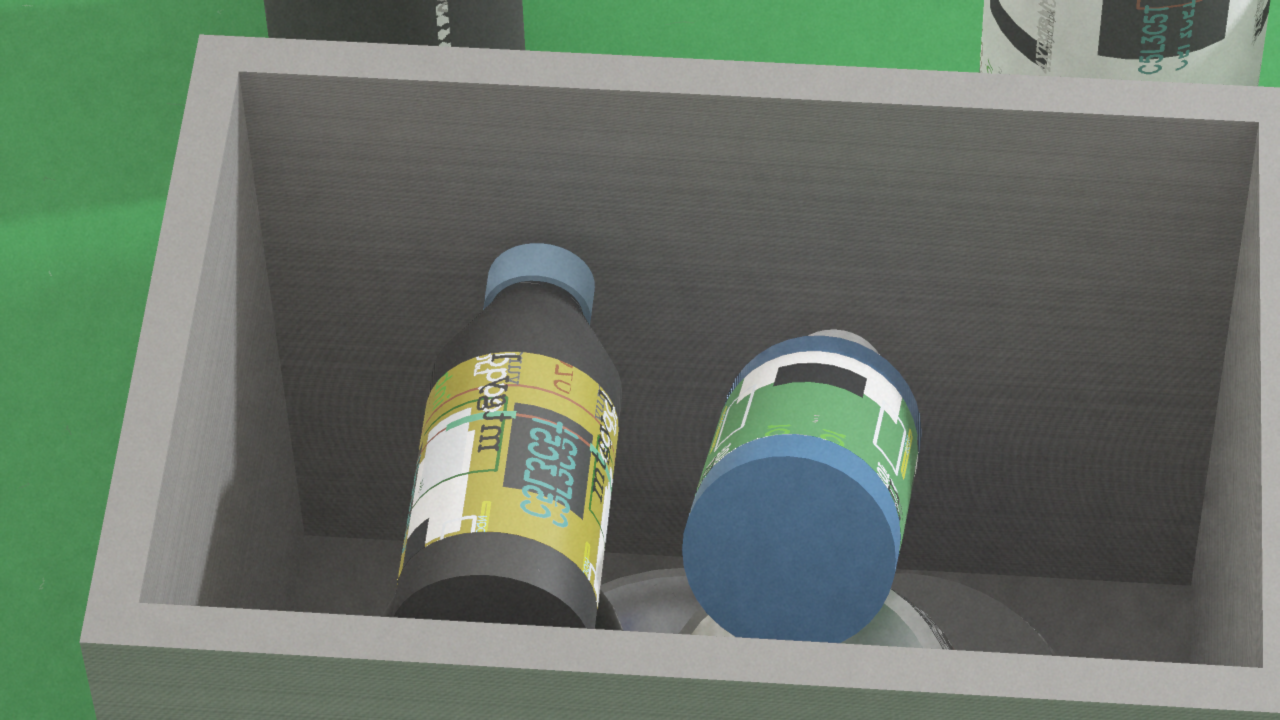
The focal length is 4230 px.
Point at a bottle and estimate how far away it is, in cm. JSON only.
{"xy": [804, 492], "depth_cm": 108.8}
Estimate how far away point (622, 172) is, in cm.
116.7
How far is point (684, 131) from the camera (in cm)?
115.1
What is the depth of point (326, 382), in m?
1.25
